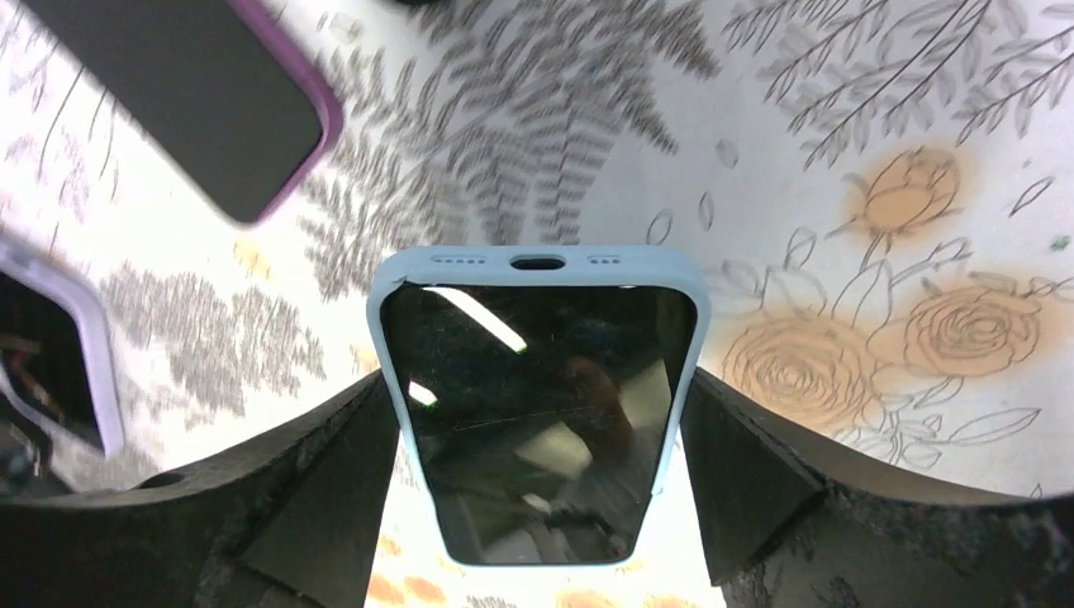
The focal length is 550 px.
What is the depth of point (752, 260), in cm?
14.0
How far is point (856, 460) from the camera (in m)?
0.08
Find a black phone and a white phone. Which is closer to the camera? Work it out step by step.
Black phone: at (199, 63), depth ≈ 15.9 cm
White phone: at (538, 341), depth ≈ 11.7 cm
Compare the depths: 11.7 < 15.9
Answer: white phone
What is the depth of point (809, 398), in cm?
15.6
